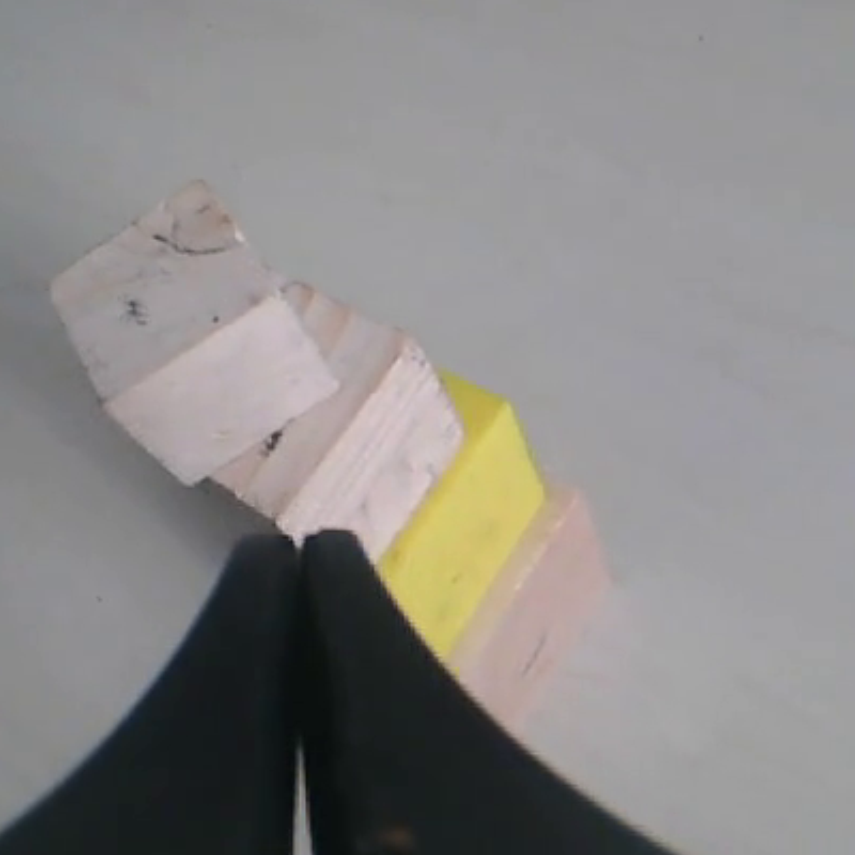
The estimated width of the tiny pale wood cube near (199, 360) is 4.0 centimetres.
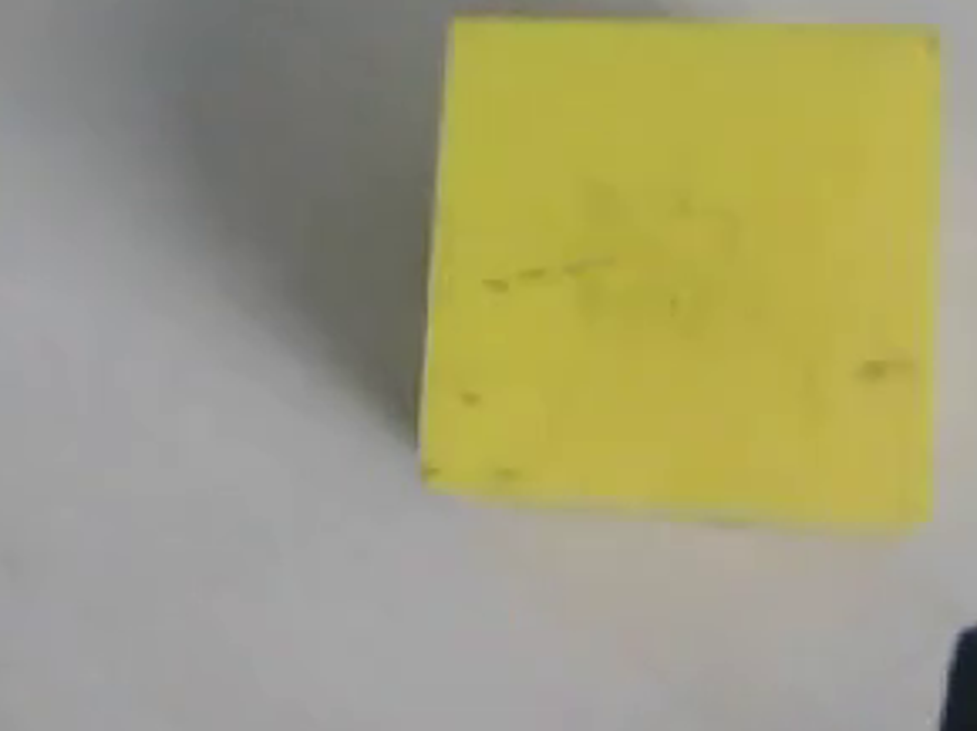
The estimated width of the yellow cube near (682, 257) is 5.9 centimetres.
